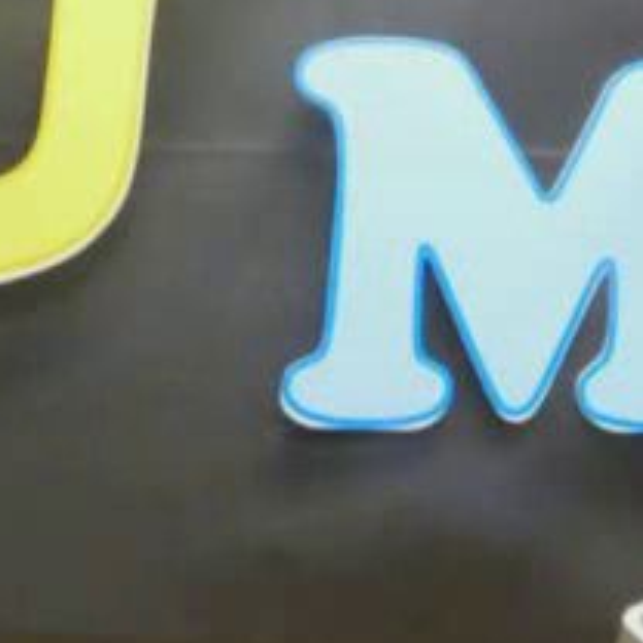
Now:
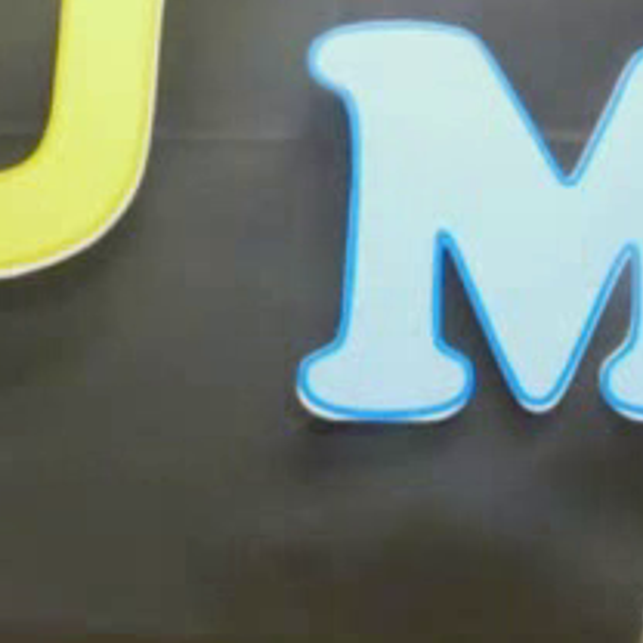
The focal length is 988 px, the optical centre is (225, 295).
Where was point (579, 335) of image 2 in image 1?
[557, 347]
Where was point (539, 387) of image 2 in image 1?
[517, 398]
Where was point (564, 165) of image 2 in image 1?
[544, 181]
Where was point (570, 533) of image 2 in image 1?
[547, 540]
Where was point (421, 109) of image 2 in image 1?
[405, 124]
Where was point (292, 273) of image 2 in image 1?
[276, 283]
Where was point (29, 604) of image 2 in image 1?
[13, 608]
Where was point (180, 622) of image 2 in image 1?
[163, 626]
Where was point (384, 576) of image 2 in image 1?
[364, 581]
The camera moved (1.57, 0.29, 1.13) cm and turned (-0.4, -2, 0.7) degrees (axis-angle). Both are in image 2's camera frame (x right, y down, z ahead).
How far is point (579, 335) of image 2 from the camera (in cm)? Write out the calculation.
Same point in image 1: (557, 347)
Lens distortion: too large to triangulate
Depth by eye ~ 73.7 cm
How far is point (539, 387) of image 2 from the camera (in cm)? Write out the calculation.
Same point in image 1: (517, 398)
Lens distortion: too large to triangulate
Depth by eye ~ 73.8 cm
